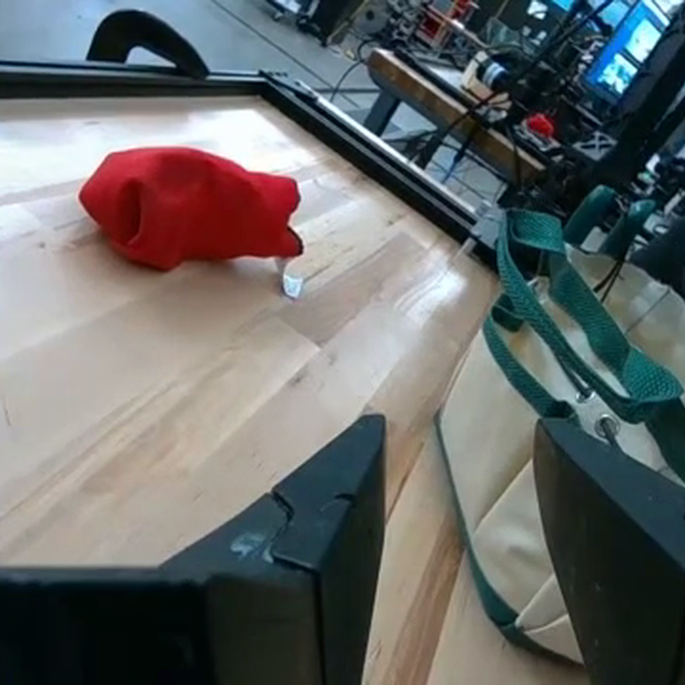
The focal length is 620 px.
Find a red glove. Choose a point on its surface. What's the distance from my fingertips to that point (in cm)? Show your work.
Where the fingertips would meet: pixel (462, 455), depth ≈ 11.0 cm
Red glove: pixel (179, 206), depth ≈ 34.6 cm
Forward = object depth − fingertip depth = 34.6 − 11.0 = 23.6 cm
Right of the fingertips ≈ -13.7 cm
Down from the fingertips ≈ -9.8 cm
Straight-line distance = √(forward² + right² + down²) = √(23.6² + (-13.7)² + (-9.8)²) = 29.0 cm
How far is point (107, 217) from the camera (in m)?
0.345
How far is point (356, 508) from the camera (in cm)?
7.6
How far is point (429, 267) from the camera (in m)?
0.622
